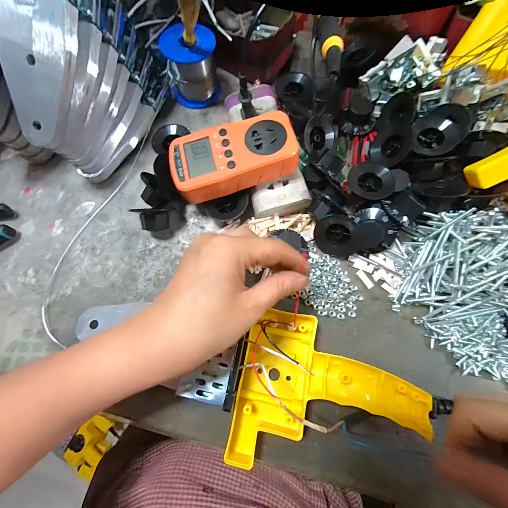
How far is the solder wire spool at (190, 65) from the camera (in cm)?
31.7
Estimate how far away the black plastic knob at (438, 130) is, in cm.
27.3
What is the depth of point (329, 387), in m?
0.197
